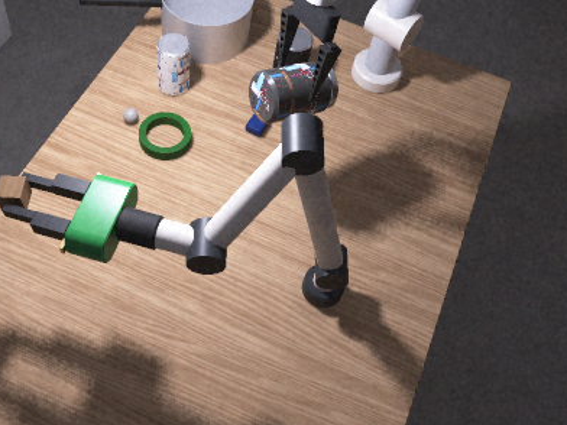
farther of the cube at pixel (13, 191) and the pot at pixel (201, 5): The pot.
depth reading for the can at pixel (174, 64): 1.4 m.
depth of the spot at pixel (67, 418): 1.1 m.
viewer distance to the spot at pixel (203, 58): 1.5 m.
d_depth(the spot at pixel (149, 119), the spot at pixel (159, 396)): 0.3 m.
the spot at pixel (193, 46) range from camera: 1.5 m.
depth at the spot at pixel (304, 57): 1.5 m.
